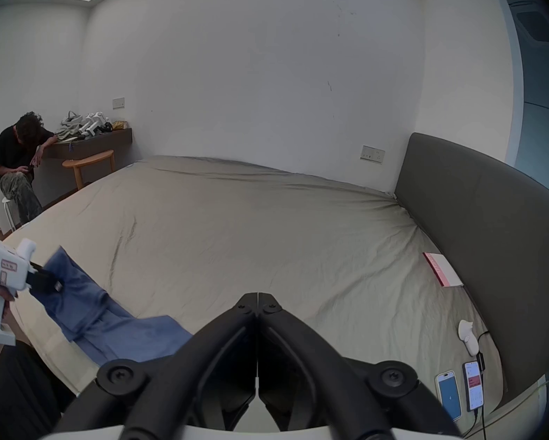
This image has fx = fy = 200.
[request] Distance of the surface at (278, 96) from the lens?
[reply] about 116 cm
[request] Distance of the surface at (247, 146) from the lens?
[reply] about 136 cm
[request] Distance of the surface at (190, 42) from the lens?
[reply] about 97 cm
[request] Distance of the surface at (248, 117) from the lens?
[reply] about 125 cm
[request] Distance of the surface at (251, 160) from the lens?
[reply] about 141 cm
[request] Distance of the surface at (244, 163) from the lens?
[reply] about 140 cm
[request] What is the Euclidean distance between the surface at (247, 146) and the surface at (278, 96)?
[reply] about 43 cm
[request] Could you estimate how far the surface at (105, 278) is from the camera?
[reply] about 40 cm
